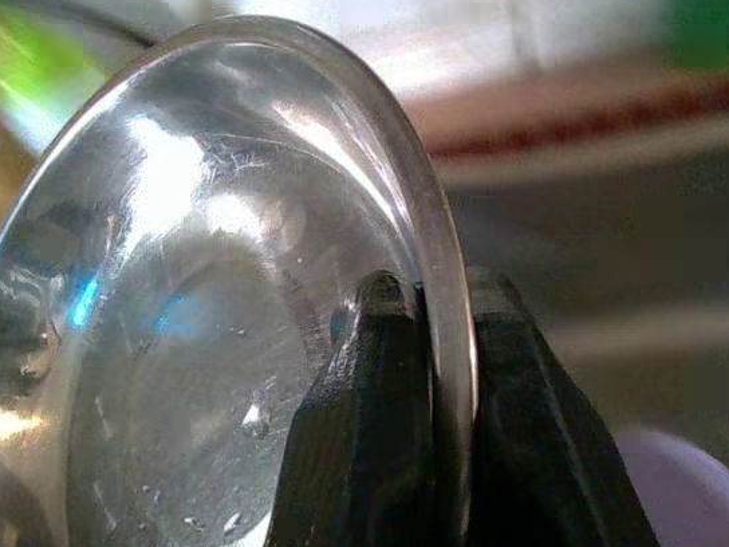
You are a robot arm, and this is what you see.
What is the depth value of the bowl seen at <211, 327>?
146 mm
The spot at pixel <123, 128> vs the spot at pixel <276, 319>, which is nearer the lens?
the spot at pixel <276, 319>
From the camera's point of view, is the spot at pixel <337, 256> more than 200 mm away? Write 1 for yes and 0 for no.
0
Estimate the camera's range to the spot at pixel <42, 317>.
181 mm
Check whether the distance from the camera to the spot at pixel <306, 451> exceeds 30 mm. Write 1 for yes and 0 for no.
1
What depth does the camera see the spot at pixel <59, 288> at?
180 mm
